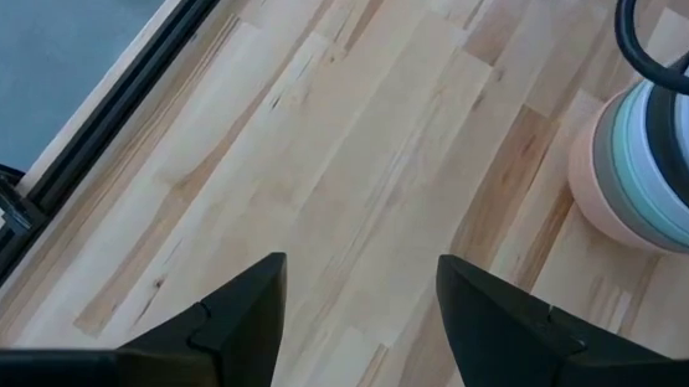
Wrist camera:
the point at (462, 96) depth from viewpoint (cm) ... 41.7
the point at (229, 202) z distance from camera (cm) ... 36.9
the point at (29, 104) vs the point at (241, 213) closest ... point at (241, 213)
depth of the point at (304, 380) (cm) ... 34.2
